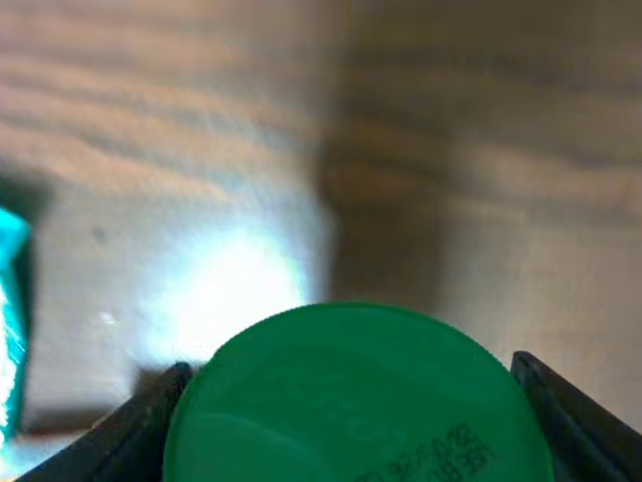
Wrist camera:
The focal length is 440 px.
Find the distance between pixel (218, 126) and pixel (614, 130). Answer in centimeters.
Approximately 14.2 cm
Find the distance between pixel (244, 277) and pixel (530, 176). Answer in centimeters.
Approximately 11.4 cm
Find the distance between pixel (187, 126) and pixel (539, 427). Answer in centimeters.
Approximately 14.4 cm
Say the depth of pixel (187, 126). Answer in centimeters.
Approximately 15.9 cm
Pixel (530, 176) or pixel (539, 427), which one's closer?
Pixel (539, 427)
What depth does the camera see pixel (218, 126) at? Answer in centimeters.
Approximately 15.8 cm
